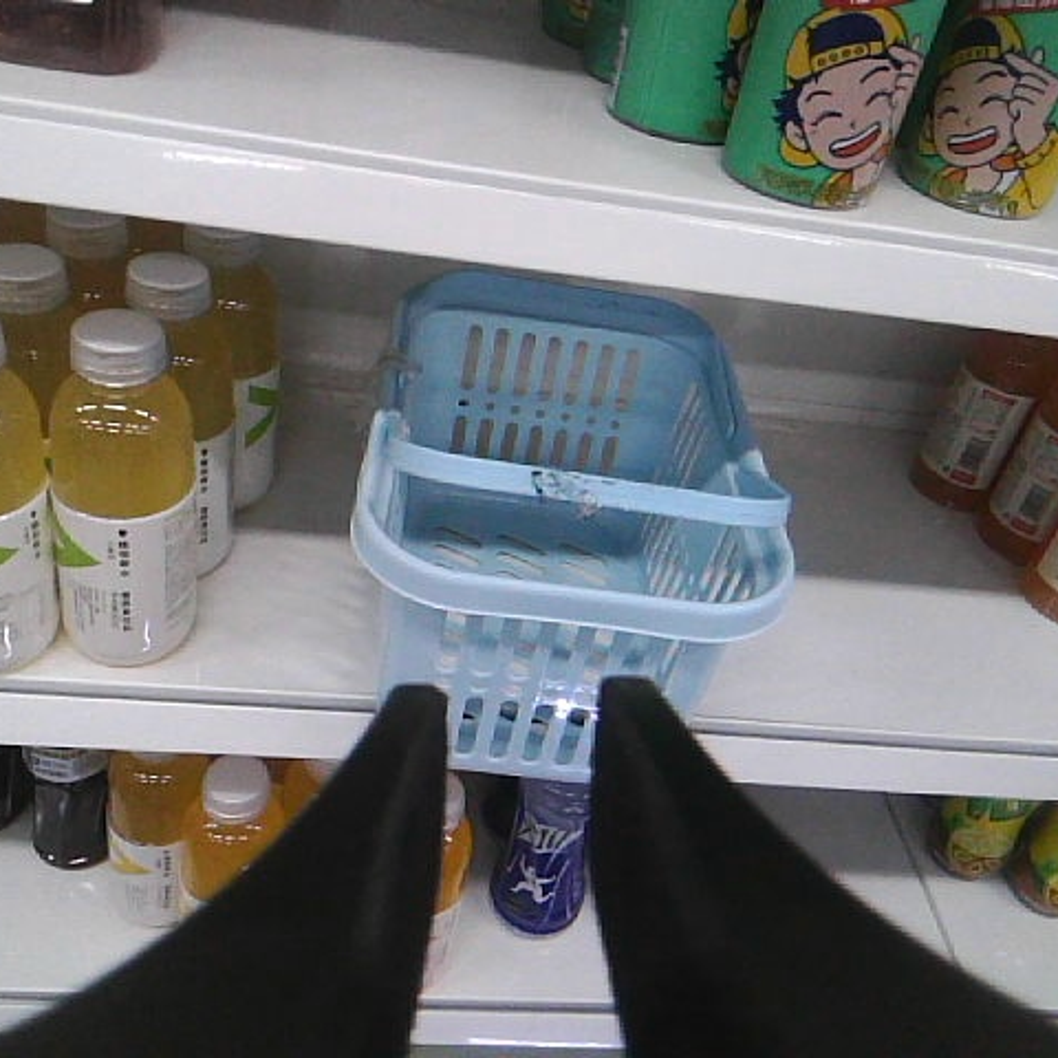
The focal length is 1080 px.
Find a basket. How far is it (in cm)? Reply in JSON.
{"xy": [549, 649], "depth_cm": 48.5}
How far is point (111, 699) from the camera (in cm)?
55.2
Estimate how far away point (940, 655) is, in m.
0.691
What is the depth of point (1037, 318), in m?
0.449
